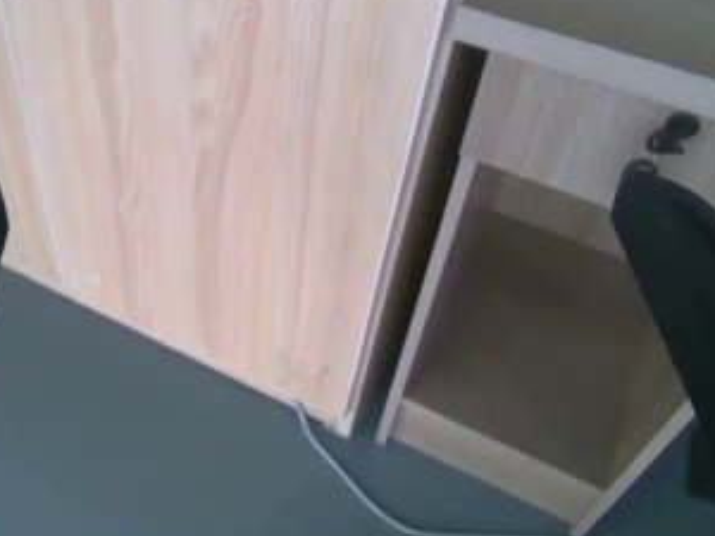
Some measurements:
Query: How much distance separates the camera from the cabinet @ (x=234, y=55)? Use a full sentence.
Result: From the viewpoint of this photo, the cabinet @ (x=234, y=55) is 0.685 metres away.
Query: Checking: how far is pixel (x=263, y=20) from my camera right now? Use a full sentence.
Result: From the lens, pixel (x=263, y=20) is about 0.649 metres away.
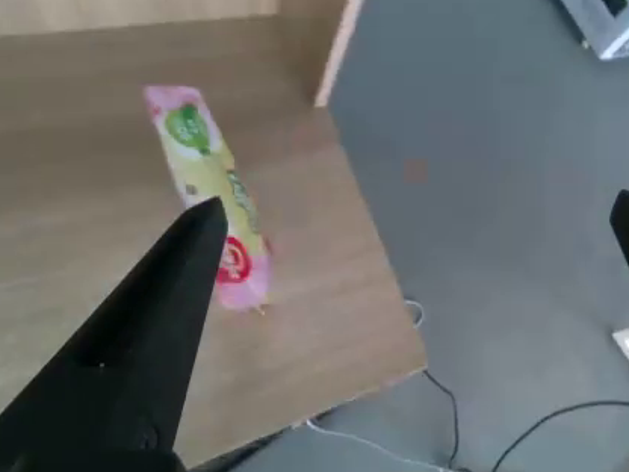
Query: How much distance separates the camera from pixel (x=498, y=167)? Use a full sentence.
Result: From the viewpoint of this photo, pixel (x=498, y=167) is 1.511 metres away.
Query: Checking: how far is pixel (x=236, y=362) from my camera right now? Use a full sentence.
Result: From the lens, pixel (x=236, y=362) is about 0.496 metres away.
